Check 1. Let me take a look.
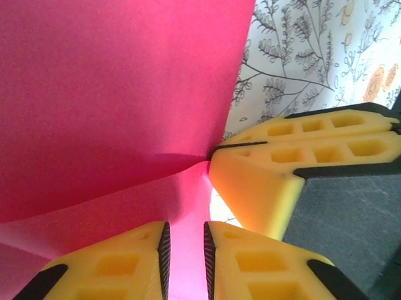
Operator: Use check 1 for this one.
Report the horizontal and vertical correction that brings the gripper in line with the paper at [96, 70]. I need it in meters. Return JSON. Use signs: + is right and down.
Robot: {"right_m": -0.02, "down_m": -0.06}
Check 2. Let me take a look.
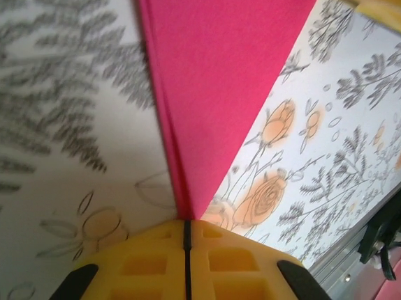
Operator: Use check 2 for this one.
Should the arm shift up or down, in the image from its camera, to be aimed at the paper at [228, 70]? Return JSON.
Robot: {"result": "up"}
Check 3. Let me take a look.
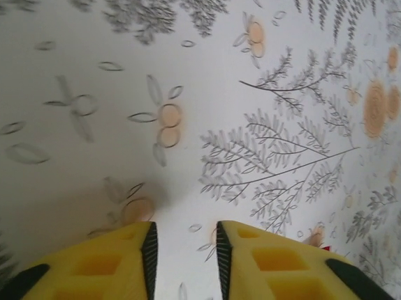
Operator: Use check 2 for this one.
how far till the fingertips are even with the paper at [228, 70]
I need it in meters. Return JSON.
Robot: {"result_m": 0.01}
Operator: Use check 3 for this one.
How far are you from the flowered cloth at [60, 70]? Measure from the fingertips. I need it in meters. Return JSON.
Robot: {"result_m": 0.07}
